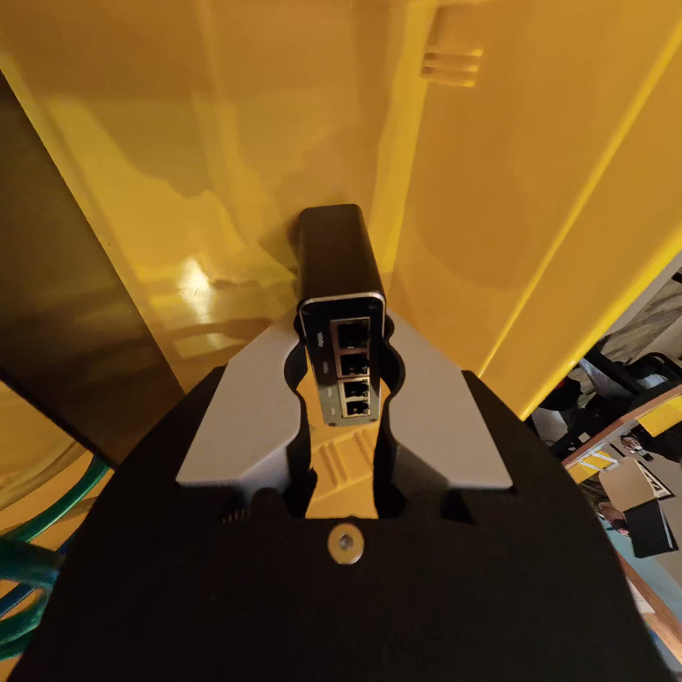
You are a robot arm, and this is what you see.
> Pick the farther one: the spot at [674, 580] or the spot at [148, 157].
spot at [674, 580]
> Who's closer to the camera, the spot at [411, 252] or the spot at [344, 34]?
spot at [344, 34]
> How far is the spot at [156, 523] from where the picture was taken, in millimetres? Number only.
57
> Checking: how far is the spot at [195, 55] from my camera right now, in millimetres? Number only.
88
